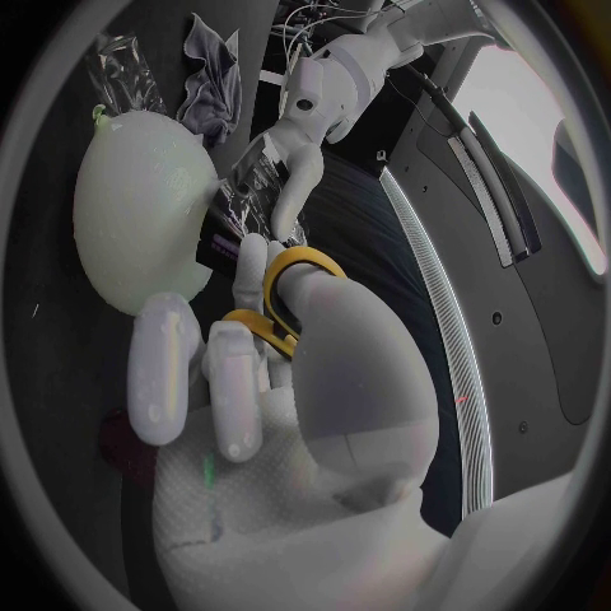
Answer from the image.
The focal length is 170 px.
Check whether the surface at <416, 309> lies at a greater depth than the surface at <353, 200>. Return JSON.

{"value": false}

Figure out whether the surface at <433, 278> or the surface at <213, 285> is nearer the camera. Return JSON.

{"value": "surface at <213, 285>"}

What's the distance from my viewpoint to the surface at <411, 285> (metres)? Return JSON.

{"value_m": 1.28}

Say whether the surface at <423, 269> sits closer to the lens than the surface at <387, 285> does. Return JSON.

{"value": false}

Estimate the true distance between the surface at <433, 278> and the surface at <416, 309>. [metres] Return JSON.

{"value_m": 0.41}

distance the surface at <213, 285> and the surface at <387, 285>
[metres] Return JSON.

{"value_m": 1.10}

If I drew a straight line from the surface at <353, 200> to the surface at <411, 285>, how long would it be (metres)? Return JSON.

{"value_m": 0.84}

